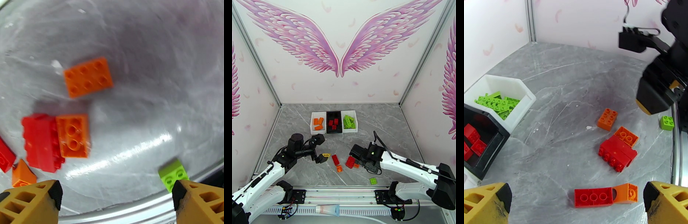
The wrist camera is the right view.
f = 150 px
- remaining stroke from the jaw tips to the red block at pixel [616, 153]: 15.4 centimetres
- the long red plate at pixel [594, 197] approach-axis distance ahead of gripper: 8.6 centimetres
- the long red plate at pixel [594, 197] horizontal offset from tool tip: 2.5 centimetres to the right
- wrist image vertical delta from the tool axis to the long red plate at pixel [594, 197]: 14.3 centimetres down
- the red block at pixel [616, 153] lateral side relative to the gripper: Right
